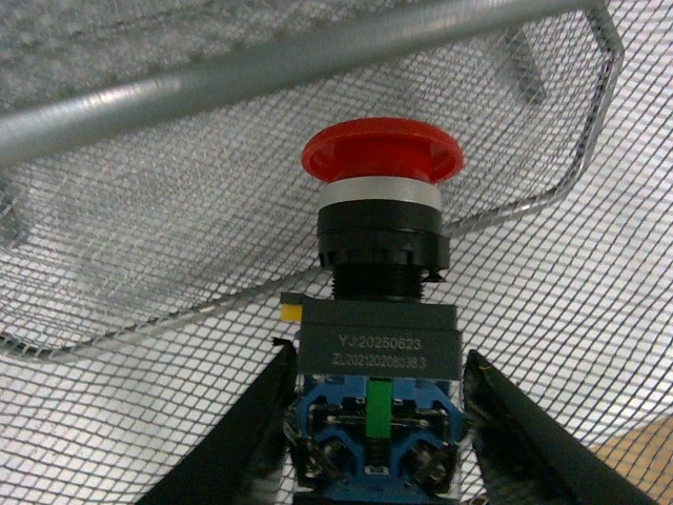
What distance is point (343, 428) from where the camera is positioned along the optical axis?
8.3 cm

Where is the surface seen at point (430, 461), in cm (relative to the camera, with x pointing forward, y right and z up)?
(8.0, 1.8, -3.9)

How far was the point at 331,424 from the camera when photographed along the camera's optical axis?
0.083 meters

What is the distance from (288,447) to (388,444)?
22 mm

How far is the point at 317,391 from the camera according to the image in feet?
0.274

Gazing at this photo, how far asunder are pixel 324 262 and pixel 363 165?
0.073 ft

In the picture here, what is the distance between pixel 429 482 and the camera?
0.083 meters

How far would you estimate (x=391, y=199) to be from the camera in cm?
8.4

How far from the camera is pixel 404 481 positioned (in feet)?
0.270

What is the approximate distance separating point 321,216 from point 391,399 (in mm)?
41

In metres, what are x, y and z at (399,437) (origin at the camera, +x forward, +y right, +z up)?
(0.084, 0.013, -0.036)

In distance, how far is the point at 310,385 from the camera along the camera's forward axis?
0.086m

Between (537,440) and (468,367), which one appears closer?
(537,440)

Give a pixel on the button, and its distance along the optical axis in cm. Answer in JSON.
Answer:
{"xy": [381, 210], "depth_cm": 8.4}

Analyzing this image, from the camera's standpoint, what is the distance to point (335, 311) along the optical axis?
85 mm

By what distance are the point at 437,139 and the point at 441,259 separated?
25 mm
